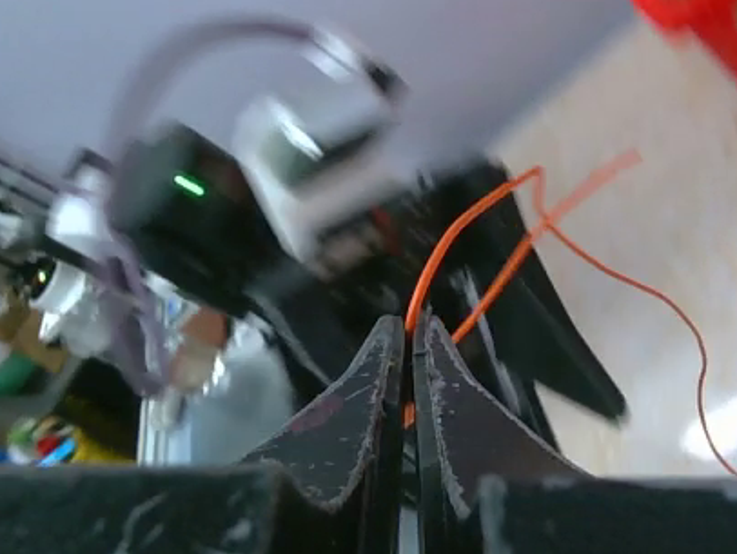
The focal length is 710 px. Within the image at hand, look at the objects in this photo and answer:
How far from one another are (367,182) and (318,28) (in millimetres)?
478

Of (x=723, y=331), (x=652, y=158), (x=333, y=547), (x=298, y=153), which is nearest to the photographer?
(x=333, y=547)

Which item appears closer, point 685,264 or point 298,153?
point 298,153

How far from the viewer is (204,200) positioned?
0.323 meters

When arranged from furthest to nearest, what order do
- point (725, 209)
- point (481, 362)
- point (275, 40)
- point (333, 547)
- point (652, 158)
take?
point (275, 40), point (652, 158), point (725, 209), point (481, 362), point (333, 547)

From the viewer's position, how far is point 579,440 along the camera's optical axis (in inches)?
22.13

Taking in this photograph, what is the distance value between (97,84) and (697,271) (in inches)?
23.41

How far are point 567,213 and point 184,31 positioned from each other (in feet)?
1.360

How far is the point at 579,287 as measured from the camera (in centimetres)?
62.3

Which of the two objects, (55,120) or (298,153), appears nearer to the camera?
(298,153)

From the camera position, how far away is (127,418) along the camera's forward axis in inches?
101.01

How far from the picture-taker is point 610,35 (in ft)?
2.456

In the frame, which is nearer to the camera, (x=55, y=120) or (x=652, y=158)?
(x=652, y=158)

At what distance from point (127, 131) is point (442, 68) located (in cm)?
34.4

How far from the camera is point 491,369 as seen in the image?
32.0cm

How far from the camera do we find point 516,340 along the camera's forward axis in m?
0.316

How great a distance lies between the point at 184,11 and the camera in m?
0.688

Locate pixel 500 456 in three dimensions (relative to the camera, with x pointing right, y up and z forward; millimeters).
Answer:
(15, -20, 79)

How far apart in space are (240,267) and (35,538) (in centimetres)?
31.6

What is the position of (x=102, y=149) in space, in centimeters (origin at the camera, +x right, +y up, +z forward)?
(-28.3, 13.7, 77.7)

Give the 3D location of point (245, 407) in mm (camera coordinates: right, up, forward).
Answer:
(-149, -160, 904)

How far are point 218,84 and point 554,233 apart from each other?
1.238 ft

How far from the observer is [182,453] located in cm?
96.6
